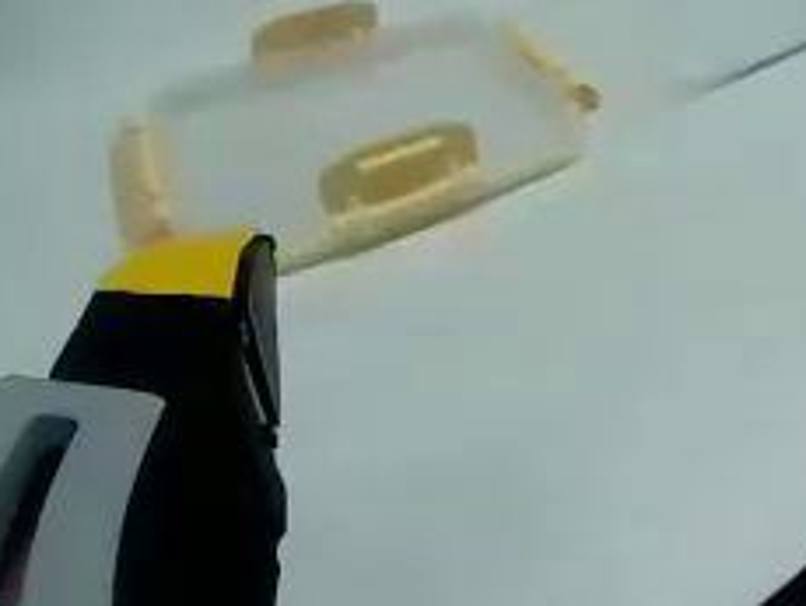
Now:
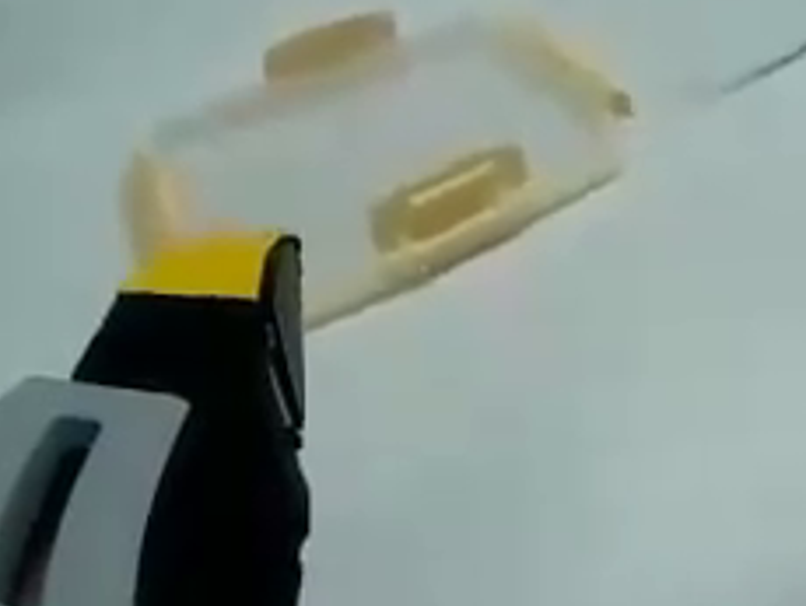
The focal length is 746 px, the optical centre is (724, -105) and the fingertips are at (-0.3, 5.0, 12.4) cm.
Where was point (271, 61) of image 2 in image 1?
[257, 41]
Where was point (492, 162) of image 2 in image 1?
[440, 138]
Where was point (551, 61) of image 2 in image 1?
[523, 57]
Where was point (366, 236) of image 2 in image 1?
[316, 198]
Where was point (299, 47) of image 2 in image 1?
[282, 29]
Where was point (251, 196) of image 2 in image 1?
[225, 171]
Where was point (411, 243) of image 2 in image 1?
[363, 206]
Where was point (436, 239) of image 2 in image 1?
[390, 204]
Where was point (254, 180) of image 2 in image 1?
[232, 154]
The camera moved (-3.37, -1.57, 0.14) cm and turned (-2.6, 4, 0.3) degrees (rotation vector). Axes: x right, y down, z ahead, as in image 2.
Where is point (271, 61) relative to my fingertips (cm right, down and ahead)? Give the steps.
In image 1: (257, 41)
Lens distortion: too large to triangulate
Estimated depth ≈ 24.6 cm
Right of the camera ≈ -17.6 cm
Down from the camera ≈ 6.5 cm
Offset = (right, down, depth) - fingertips = (-17.6, 6.5, 24.6) - (-0.3, 5.0, 12.4) = (-17.3, 1.5, 12.2) cm
Would closing now pinch that exact spot? no
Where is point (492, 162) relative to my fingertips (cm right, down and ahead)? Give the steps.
In image 1: (440, 138)
Lens distortion: large, but it has little effect on this depth
Corrected for the turn = (440, 138) rotated by (2.6, -4, -0.3) degrees = (384, 109)
Disparity in x = 384 - 492 = -108 px
Pixels from centre = 384 - 724 = -340 px
Depth = (focal length × move right - pixels from centre × move ahead) / disparity = (746 × (-3.37) - (-340) × 0.14) / (-108) = (-2514.02 - (-47.6)) / (-108) = -2466.42 / (-108) = 22.8 cm
Right of the camera ≈ -7.7 cm
Down from the camera ≈ 8.9 cm
Offset = (right, down, depth) - fingertips = (-7.7, 8.9, 22.8) - (-0.3, 5.0, 12.4) = (-7.4, 3.9, 10.4) cm
Would closing now pinch that exact spot? no
